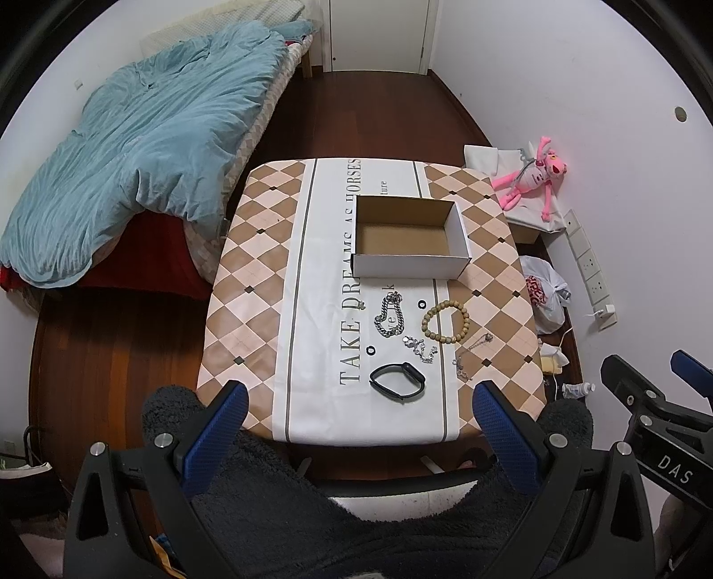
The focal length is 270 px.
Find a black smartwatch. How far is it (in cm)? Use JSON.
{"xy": [404, 369], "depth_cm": 37.0}
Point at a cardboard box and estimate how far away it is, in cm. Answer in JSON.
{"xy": [412, 238], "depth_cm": 47.3}
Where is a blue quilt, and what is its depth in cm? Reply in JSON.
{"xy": [157, 137], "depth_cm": 38.0}
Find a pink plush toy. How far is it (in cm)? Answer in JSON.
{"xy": [548, 167], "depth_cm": 71.5}
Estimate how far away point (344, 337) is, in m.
0.399
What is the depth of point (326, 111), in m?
1.419
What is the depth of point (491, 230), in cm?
49.0
